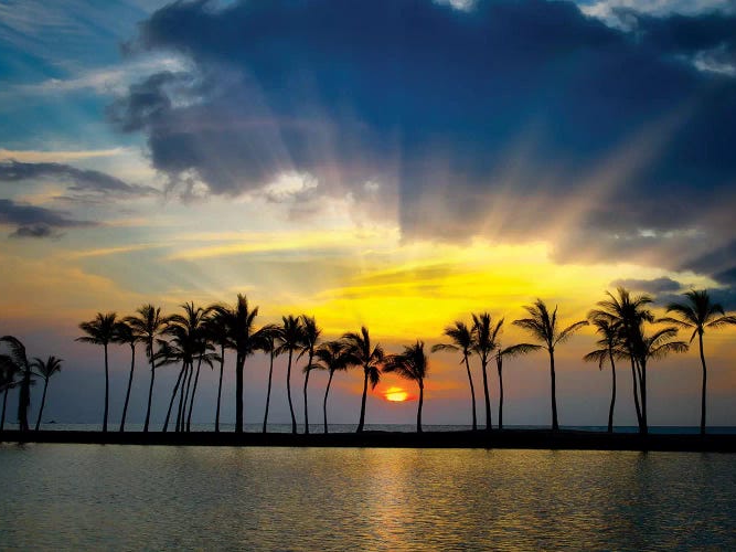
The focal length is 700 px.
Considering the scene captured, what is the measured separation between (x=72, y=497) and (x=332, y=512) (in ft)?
40.9

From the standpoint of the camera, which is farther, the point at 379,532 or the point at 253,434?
the point at 253,434

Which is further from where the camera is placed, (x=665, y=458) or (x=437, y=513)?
(x=665, y=458)

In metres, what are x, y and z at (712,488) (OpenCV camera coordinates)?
(16.55, 10.22, 33.61)

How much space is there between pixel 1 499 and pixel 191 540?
43.9 ft

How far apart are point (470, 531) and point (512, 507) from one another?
5.92 meters

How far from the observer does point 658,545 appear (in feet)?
67.0

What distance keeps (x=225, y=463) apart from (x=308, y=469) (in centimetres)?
838

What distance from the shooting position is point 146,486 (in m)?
35.5

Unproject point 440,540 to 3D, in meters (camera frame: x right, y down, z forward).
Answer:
(2.21, 8.05, 21.28)

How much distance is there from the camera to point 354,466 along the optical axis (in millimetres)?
48184

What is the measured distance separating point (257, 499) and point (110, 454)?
33734 millimetres

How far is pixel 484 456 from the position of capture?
57050 millimetres

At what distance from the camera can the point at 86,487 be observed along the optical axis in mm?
34726

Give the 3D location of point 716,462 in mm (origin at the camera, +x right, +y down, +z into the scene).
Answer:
(24470, 13065, 49071)

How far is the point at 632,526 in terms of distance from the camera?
23.8 m

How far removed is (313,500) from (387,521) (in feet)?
19.9

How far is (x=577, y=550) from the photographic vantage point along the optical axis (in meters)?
19.8

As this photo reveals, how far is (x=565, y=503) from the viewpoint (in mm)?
28819

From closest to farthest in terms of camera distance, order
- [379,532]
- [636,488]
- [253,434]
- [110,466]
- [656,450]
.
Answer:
1. [379,532]
2. [636,488]
3. [110,466]
4. [656,450]
5. [253,434]

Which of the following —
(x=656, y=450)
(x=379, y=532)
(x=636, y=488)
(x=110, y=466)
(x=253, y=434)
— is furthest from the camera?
(x=253, y=434)

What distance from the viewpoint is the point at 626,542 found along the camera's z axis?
20898 millimetres

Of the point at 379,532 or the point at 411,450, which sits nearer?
the point at 379,532
